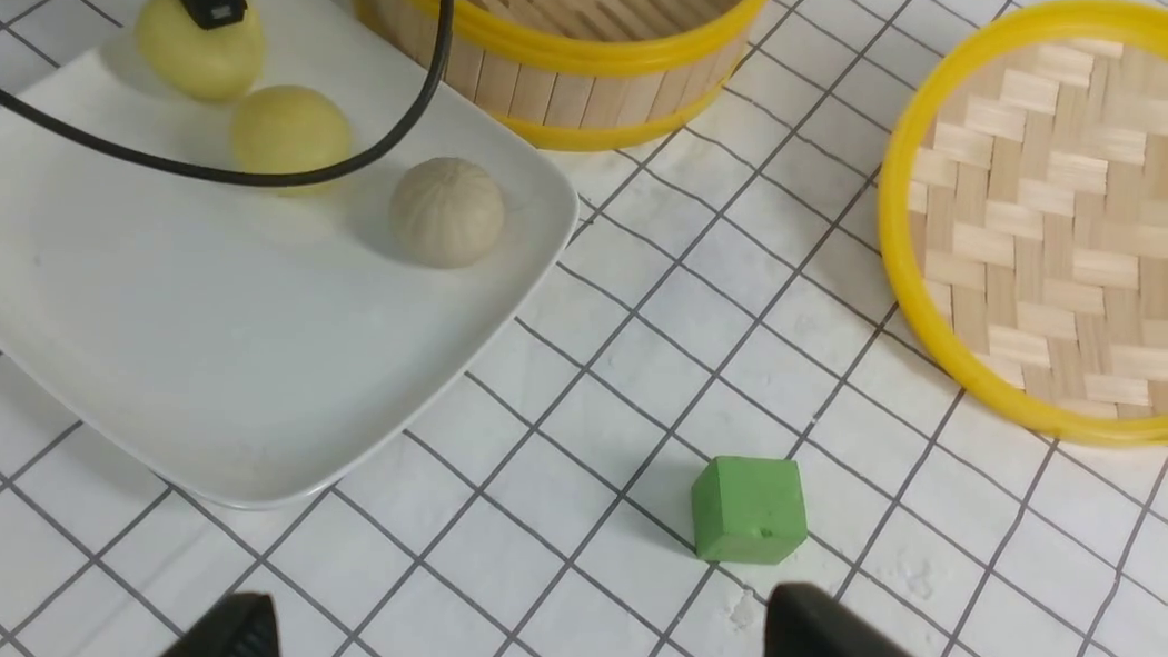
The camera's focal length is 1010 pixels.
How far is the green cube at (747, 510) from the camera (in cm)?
39.1
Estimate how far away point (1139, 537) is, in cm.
45.2
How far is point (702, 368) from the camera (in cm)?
46.2
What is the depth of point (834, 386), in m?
0.467
